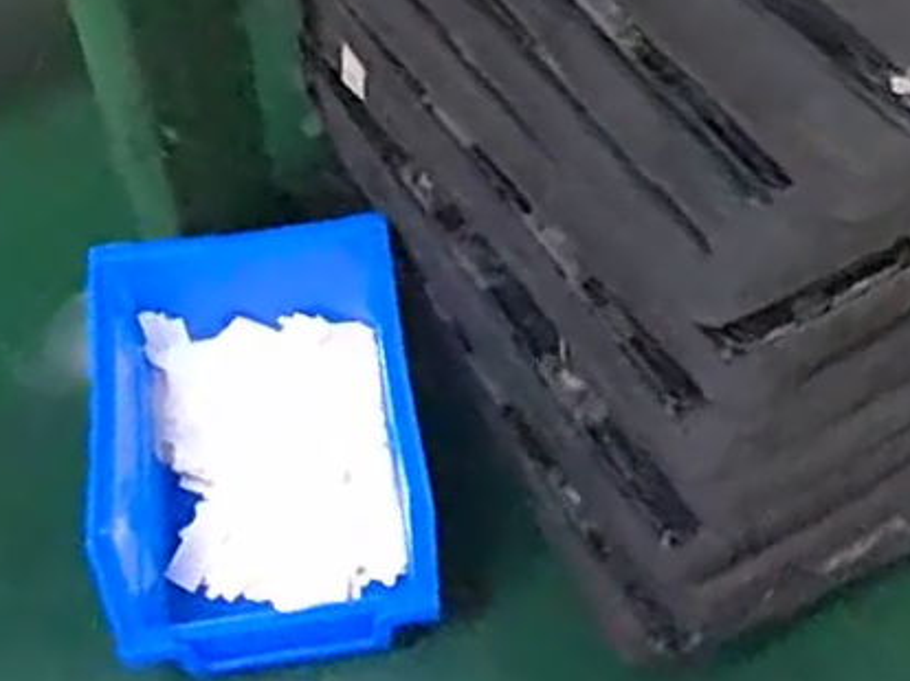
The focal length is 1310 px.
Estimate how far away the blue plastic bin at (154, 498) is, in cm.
45.6
